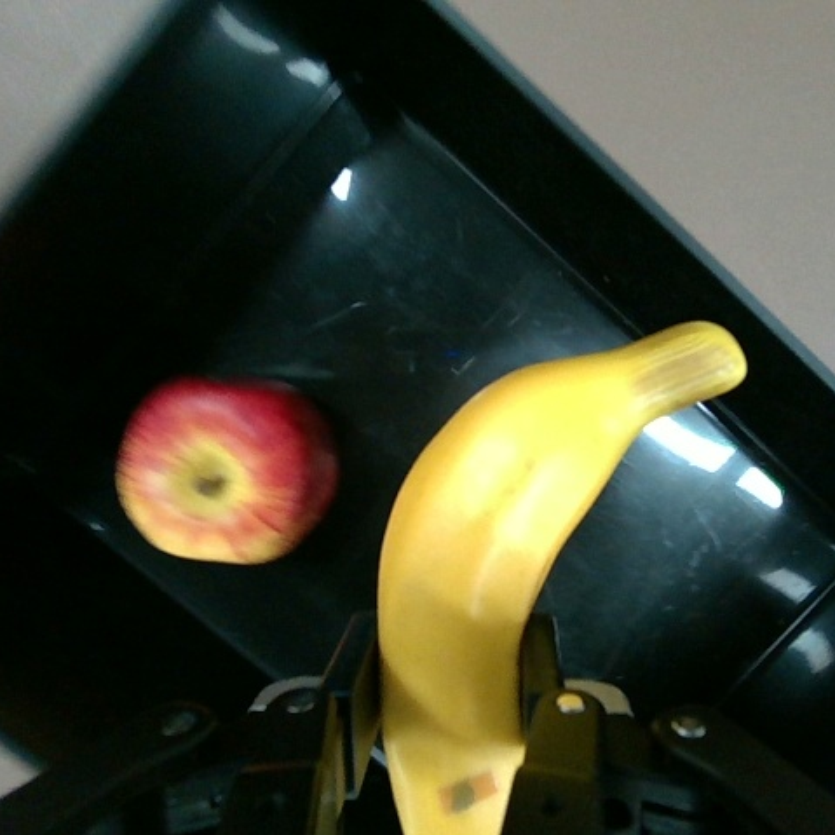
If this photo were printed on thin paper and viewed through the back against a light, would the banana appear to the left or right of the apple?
left

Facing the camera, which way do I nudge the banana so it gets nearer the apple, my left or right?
right

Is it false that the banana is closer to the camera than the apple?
no

